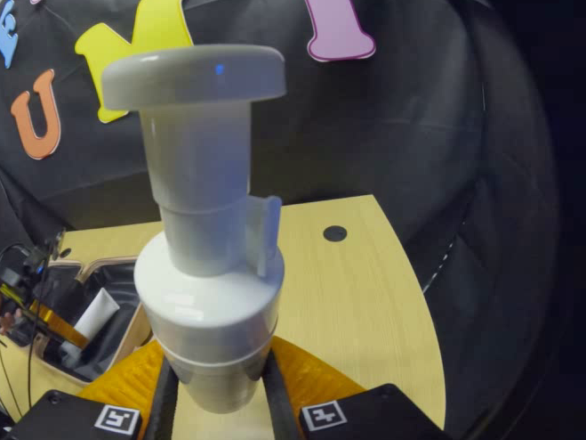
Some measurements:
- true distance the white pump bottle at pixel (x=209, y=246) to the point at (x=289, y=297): 50 cm
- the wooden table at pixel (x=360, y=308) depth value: 49 cm
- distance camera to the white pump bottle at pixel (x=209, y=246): 7 cm
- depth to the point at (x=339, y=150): 73 cm
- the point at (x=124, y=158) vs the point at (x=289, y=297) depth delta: 18 cm
